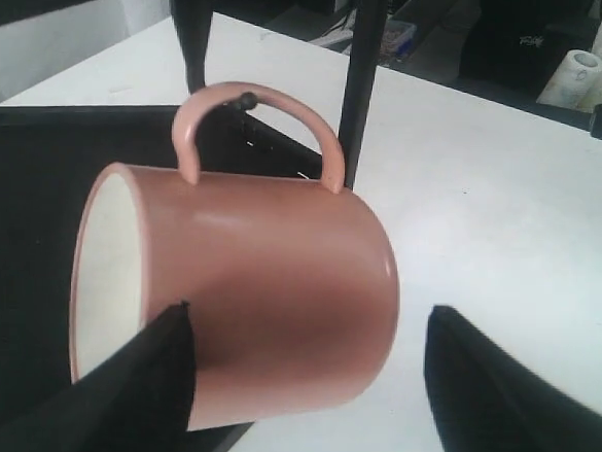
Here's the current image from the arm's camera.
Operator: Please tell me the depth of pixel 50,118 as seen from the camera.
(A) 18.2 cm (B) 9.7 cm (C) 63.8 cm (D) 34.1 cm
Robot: (D) 34.1 cm
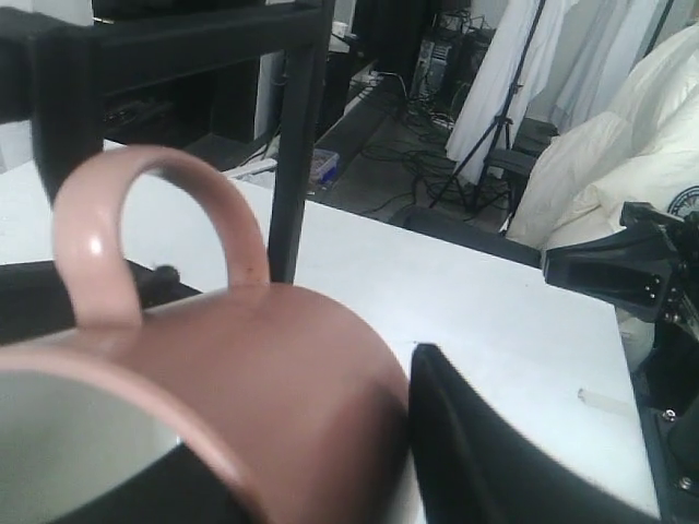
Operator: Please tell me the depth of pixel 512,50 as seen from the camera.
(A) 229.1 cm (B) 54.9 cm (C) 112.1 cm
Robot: (A) 229.1 cm
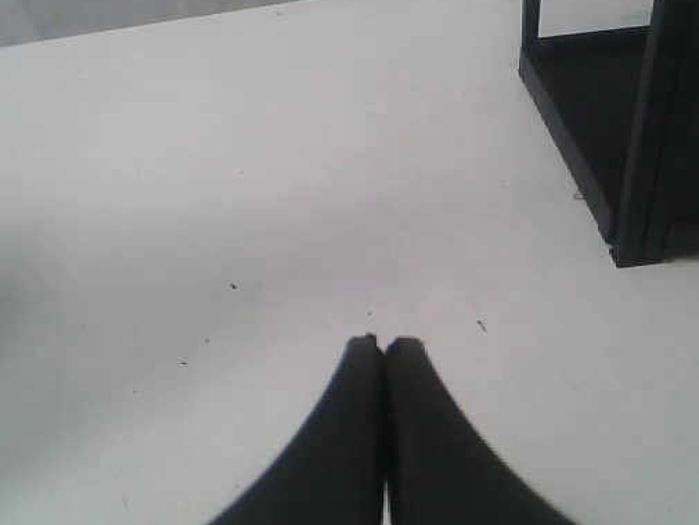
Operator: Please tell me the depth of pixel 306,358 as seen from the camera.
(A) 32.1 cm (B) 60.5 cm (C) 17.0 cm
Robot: (A) 32.1 cm
